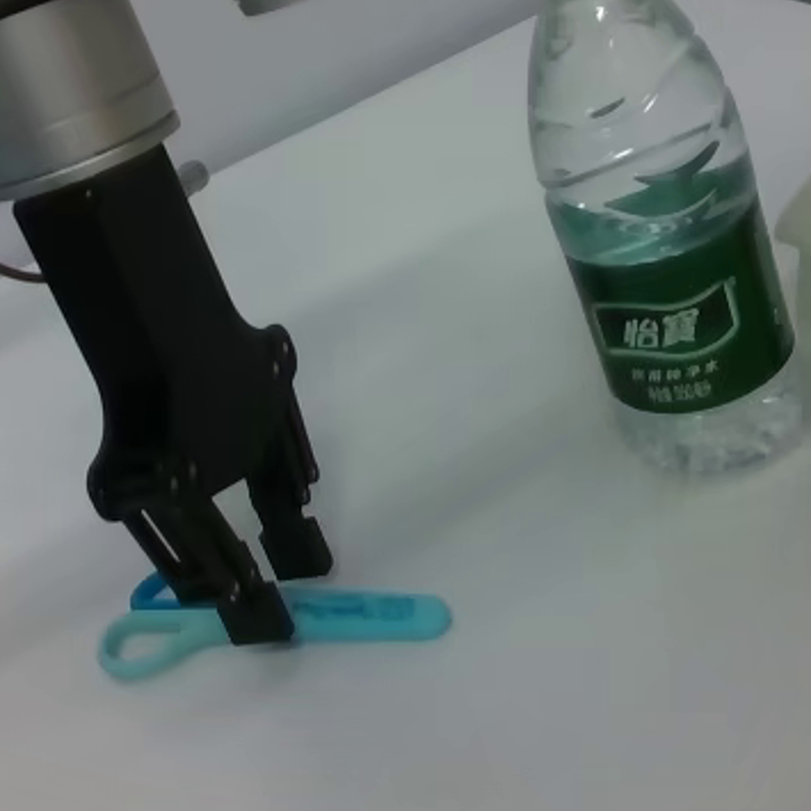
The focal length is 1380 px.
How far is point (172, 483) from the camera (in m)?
0.365
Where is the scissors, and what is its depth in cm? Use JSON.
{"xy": [371, 613], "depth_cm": 41.9}
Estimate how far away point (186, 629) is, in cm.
45.1
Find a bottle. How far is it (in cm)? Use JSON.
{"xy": [665, 250], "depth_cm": 37.6}
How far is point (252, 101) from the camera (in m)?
0.823
